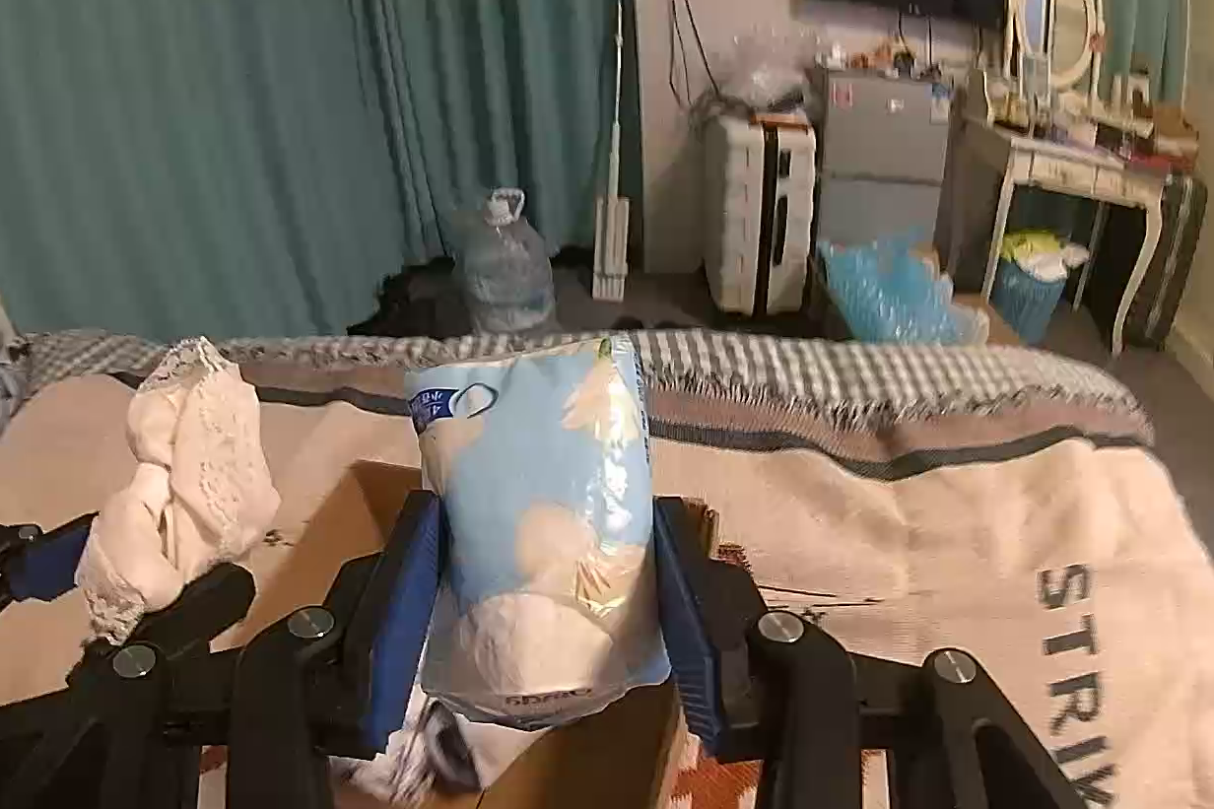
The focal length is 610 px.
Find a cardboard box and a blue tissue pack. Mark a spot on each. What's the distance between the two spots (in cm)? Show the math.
Cardboard box: at (576, 804), depth ≈ 25.8 cm
Blue tissue pack: at (537, 528), depth ≈ 10.6 cm
Offset in the image plane ≈ 21.0 cm
Depth offset = 25.8 − 10.6 = 15.2 cm
Straight-line distance = √(offset in the image plane² + depth offset²) = √(21.0² + 15.2²) = 25.9 cm
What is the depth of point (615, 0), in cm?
177.4
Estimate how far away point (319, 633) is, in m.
0.073
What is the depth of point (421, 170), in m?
2.135
